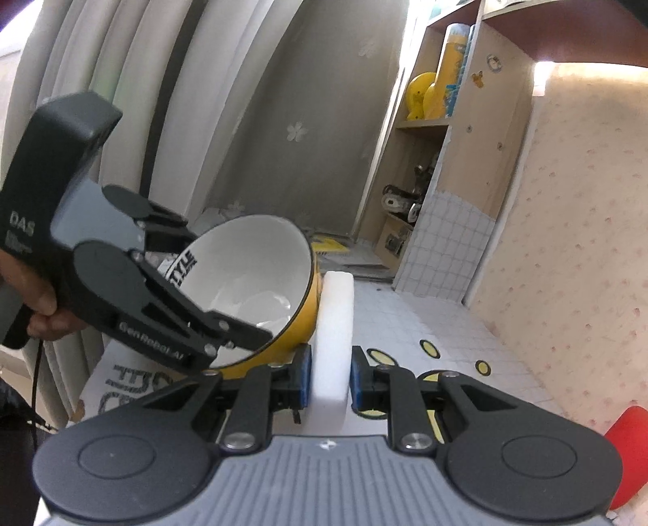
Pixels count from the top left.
> In this picture, how far from the camera is the white sponge at [334, 336]?
It's roughly 12.2 cm from the lens.
> How far off is the wooden shelf at [429, 121] from the spot at pixel [359, 207]?
About 25.2 cm, straight-line.
> Quick one: depth of the wooden shelf at [429, 121]?
Approximately 40.1 cm.
> how far the spot at pixel [326, 145] from the white sponge at [334, 336]
Straight line: 47.4 cm.
> How far does the spot at pixel [399, 375] sit from the spot at pixel [493, 378]?
Roughly 26.3 cm.
> Out of the spot at pixel [326, 145] and the spot at pixel [359, 207], which one is the farther away?
The spot at pixel [359, 207] is more distant.
